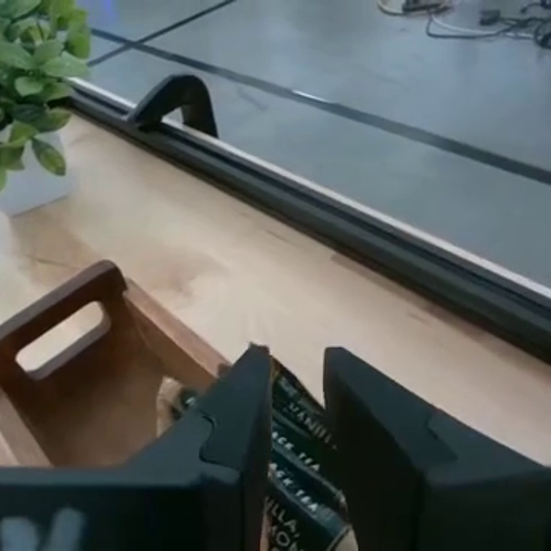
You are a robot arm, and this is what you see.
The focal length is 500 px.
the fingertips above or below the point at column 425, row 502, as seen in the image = above
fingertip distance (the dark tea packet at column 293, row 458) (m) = 0.047
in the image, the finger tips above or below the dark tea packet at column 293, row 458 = above
